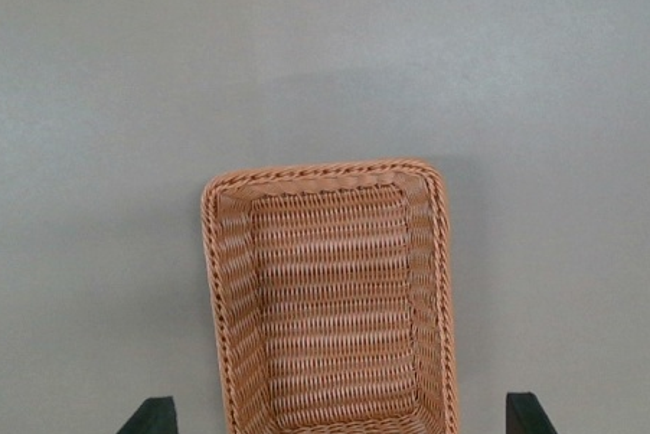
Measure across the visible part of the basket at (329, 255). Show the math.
Actual size ~ 24.1 cm
Edge pixels: (217, 330), (451, 313)
Size in the image = sqrt((451 - 217)**2 + (330 - 313)**2) = 235 px
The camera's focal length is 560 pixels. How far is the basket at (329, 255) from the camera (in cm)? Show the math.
Depth = focal length * actual size / size in the image = 560 * 24.1 / 235 = 57.4 cm
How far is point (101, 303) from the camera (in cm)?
62.7
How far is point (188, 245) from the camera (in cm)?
61.8
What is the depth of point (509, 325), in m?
0.632
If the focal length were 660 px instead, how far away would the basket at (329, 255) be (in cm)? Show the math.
Depth = focal length * actual size / size in the image = 660 * 24.1 / 235 = 67.7 cm
